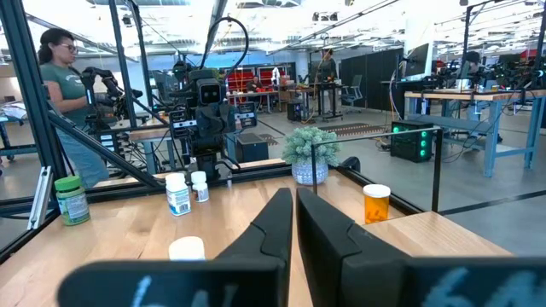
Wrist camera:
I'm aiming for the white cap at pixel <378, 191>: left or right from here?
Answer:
right
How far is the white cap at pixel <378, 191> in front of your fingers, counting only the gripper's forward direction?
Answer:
32.9cm
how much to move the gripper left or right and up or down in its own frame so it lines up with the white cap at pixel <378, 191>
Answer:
right 17.3cm / down 17.4cm
